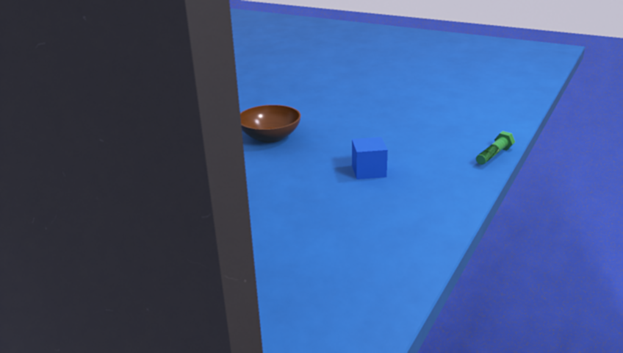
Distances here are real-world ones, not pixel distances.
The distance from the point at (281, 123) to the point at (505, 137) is 35.3 centimeters.
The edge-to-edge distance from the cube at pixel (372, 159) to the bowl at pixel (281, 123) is 11.4 centimeters.
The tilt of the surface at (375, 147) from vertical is 88°.
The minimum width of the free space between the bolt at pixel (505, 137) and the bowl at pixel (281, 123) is 27.3 centimeters.
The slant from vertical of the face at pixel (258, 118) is 38°.
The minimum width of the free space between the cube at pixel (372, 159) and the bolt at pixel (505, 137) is 13.1 centimeters.
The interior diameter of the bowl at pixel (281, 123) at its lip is 9.7 centimeters.
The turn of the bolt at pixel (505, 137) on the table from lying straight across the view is 49°.
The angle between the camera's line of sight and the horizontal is 29°.
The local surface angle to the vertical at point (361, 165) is 0°.
